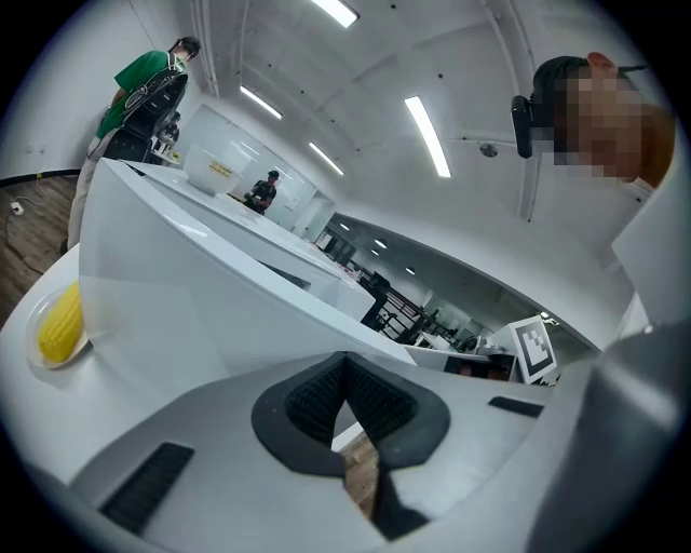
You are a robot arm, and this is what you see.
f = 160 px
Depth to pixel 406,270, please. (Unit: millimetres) 4698 millimetres
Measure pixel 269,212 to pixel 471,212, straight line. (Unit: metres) 5.197 metres
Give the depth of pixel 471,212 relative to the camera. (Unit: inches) 100.7 inches
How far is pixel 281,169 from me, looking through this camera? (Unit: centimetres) 420.6 centimetres
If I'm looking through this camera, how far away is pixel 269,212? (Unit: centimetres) 457.8 centimetres
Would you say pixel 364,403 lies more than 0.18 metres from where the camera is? No
